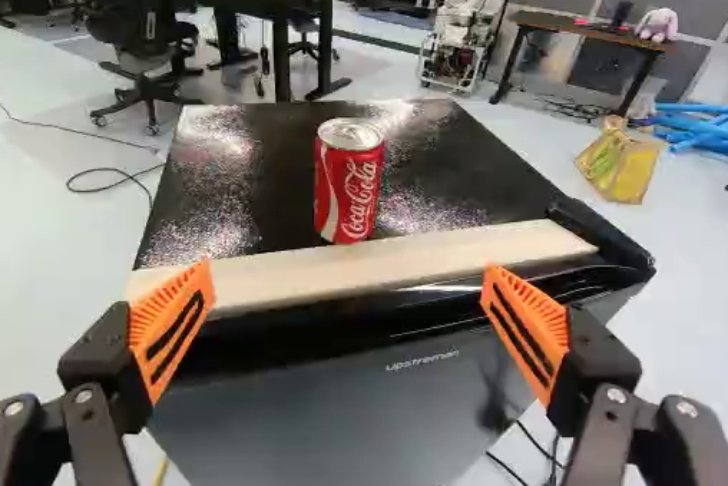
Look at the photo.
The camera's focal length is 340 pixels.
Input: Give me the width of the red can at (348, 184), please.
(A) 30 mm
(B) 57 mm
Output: (B) 57 mm
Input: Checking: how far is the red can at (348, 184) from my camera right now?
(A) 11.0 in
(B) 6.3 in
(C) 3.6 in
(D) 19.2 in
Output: (A) 11.0 in
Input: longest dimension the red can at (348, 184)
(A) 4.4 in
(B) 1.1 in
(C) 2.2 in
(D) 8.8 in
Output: (A) 4.4 in
